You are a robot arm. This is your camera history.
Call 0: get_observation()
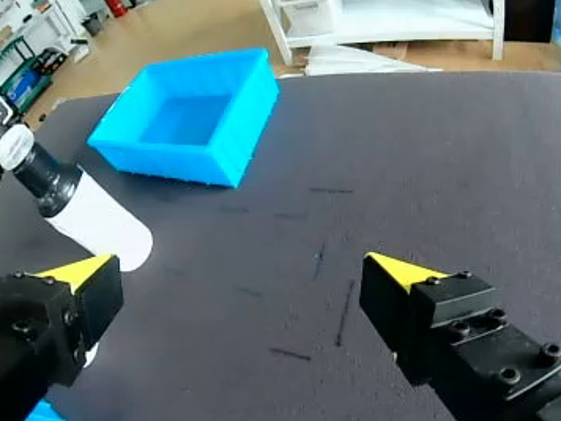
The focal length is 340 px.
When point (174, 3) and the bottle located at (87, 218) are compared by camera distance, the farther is point (174, 3).
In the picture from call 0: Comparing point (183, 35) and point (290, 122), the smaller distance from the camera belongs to point (290, 122).
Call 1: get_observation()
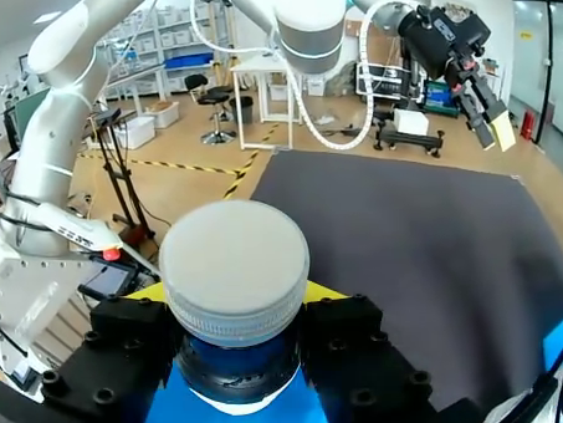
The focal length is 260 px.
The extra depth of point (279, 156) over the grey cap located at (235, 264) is 499 mm.
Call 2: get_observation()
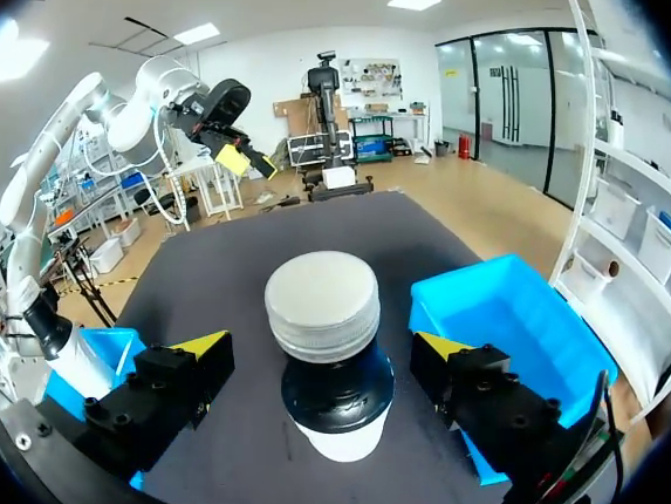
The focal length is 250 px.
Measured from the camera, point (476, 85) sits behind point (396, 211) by 2406 mm.
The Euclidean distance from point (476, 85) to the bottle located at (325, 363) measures 4717 mm.
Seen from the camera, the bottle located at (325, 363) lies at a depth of 80 mm.
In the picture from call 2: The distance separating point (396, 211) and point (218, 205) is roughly 2768 mm.
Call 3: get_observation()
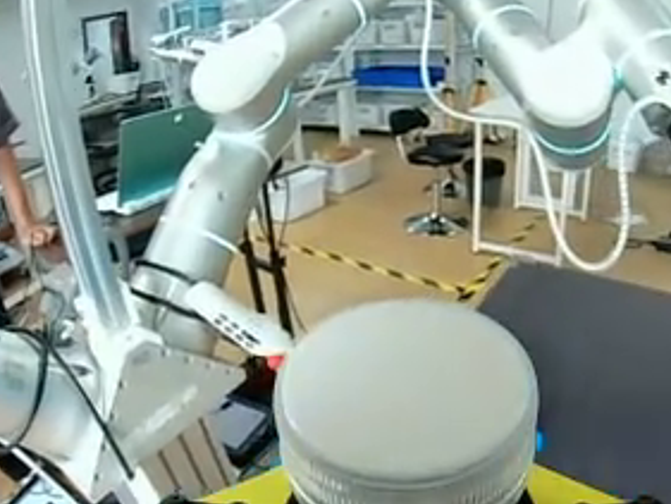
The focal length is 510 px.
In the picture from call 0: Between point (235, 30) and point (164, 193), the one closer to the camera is point (164, 193).
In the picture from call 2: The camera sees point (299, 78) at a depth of 3398 mm.
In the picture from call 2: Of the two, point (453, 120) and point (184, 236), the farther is point (453, 120).
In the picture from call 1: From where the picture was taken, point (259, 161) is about 2125 mm away.
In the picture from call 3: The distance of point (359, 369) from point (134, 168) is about 1246 mm.
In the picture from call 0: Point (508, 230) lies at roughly 248 mm from the camera.
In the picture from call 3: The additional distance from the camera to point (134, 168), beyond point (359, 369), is 1112 mm.
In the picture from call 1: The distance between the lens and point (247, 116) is 2671 mm.
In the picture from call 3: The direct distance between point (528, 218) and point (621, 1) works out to 2539 mm.
